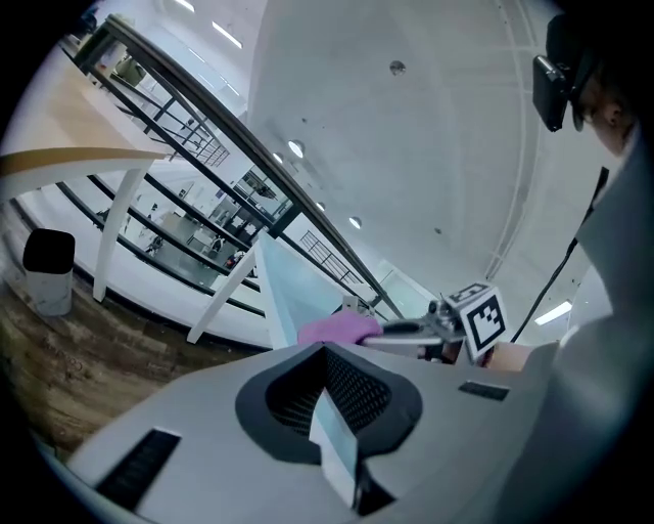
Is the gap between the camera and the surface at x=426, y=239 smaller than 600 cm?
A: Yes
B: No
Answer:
A
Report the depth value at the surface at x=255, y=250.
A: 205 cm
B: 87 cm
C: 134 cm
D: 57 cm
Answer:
D
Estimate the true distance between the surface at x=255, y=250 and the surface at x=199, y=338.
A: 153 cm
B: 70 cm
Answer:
B
